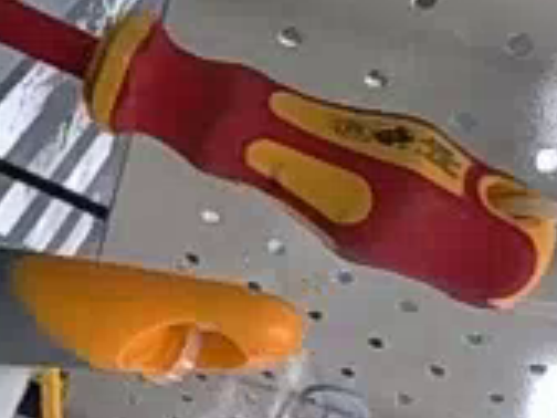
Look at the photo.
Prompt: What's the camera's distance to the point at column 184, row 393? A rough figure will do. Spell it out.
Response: Three hundred eighty-four millimetres.

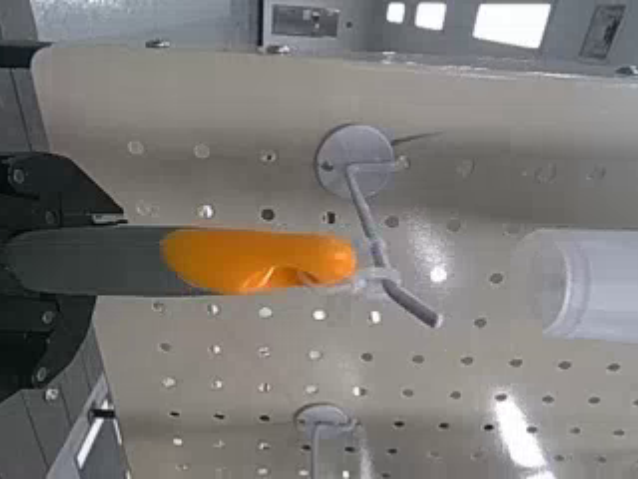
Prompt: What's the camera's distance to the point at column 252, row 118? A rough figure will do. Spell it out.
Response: One hundred seventy-nine millimetres.

